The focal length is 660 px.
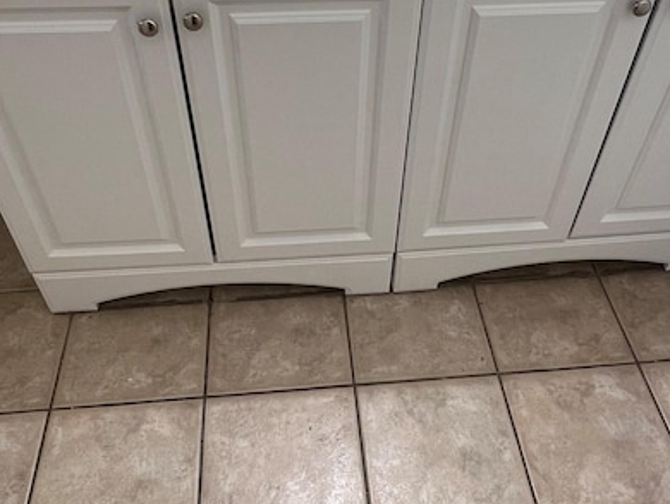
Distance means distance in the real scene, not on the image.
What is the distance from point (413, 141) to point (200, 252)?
1.61 ft

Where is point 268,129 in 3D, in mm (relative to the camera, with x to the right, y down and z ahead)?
(-114, -212, 1136)

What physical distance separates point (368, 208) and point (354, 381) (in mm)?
352

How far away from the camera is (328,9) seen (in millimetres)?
978

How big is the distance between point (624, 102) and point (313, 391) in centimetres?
80

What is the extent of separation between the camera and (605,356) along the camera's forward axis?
4.66ft

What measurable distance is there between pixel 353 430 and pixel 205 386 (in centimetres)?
31

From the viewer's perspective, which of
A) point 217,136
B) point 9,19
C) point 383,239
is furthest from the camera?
point 383,239

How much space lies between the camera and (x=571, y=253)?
1470mm

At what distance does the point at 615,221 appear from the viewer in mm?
1400

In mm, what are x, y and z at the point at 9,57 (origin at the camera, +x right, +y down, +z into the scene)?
(-497, -297, 995)

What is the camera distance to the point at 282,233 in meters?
1.34

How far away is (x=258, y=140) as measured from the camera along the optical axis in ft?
3.78

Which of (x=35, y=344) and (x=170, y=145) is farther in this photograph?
(x=35, y=344)

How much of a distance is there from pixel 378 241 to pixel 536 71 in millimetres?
472

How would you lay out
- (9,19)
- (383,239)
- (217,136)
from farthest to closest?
(383,239)
(217,136)
(9,19)

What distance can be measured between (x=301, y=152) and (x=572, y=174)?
21.0 inches

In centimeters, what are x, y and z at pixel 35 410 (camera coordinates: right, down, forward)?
(-58, 30, 133)

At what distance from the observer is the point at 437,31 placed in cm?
102

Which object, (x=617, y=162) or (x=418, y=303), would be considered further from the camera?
(x=418, y=303)

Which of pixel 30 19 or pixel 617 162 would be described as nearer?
pixel 30 19

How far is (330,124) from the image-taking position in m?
1.14

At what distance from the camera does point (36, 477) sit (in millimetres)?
1242
